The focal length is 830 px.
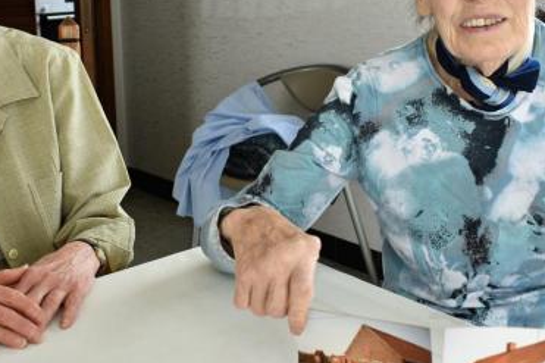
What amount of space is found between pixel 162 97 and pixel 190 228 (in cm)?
76

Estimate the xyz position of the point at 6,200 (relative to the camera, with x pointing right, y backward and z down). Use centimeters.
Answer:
(-48, -149, 3)

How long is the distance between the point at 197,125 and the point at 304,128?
2.87 metres

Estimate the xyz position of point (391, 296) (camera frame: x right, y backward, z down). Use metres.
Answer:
(0.17, -1.20, 0.16)

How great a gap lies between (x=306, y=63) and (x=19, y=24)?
4.37 m

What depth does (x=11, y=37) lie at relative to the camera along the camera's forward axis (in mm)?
1596

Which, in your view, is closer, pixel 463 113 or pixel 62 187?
pixel 463 113

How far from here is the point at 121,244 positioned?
148 cm

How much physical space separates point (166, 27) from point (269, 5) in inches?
33.3

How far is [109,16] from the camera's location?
14.9 ft

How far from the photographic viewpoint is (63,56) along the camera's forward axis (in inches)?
62.8

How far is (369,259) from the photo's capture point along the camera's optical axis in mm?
2772

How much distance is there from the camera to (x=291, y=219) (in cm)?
129

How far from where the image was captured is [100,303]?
1192 mm

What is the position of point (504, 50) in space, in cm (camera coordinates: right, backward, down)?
(35, -125, -20)

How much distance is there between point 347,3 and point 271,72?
22.6 inches

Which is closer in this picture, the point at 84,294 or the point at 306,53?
the point at 84,294

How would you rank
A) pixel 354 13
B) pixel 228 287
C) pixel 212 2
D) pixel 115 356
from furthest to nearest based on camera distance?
pixel 212 2, pixel 354 13, pixel 228 287, pixel 115 356

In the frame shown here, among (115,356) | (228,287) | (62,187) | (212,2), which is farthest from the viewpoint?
(212,2)

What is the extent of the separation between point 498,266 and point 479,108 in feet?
0.79

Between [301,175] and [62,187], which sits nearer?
[301,175]

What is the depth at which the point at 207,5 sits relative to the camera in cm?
393

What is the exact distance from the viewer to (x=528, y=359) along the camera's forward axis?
0.87m
